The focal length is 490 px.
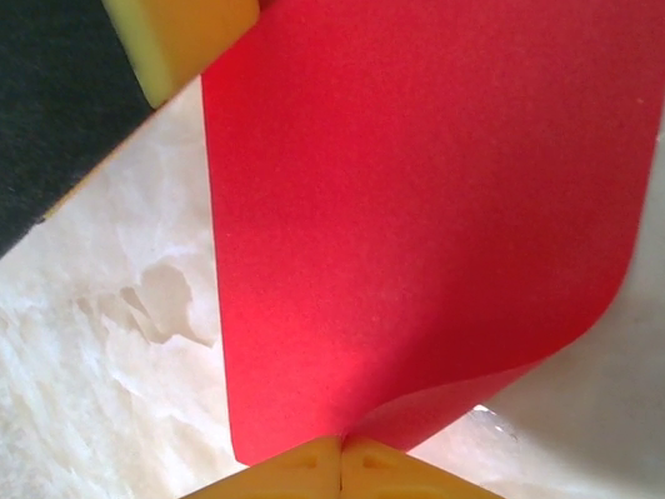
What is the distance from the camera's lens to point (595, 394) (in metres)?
0.083

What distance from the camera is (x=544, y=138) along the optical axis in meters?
0.078

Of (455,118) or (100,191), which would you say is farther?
(100,191)

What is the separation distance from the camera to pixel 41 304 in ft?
0.697

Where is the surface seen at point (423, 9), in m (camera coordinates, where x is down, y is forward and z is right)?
(-0.040, 0.083, 0.015)

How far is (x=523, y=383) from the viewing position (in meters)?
0.090

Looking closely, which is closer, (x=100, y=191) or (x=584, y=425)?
(x=584, y=425)

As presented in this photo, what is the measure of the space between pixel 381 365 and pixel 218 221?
0.182 ft

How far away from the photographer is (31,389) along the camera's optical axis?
25.0 centimetres

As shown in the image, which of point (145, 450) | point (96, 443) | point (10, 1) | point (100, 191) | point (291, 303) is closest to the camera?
point (10, 1)

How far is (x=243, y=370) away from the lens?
138 millimetres

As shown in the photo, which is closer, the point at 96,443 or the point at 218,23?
the point at 218,23

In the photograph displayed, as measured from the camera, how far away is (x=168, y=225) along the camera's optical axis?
143mm

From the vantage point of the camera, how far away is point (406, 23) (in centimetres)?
8.5

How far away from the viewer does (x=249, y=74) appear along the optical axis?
107 millimetres

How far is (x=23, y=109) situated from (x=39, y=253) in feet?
0.553

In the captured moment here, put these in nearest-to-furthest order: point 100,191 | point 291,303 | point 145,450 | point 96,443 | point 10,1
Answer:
1. point 10,1
2. point 291,303
3. point 100,191
4. point 145,450
5. point 96,443

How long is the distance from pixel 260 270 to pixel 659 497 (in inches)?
3.67

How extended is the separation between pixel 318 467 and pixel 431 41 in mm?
72

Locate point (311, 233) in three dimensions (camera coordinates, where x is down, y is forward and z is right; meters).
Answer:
(-0.003, 0.110, -0.005)

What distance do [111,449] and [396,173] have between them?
189mm

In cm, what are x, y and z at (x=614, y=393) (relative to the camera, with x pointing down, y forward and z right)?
(2.4, 8.1, 4.8)

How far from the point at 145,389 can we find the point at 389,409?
4.27 inches
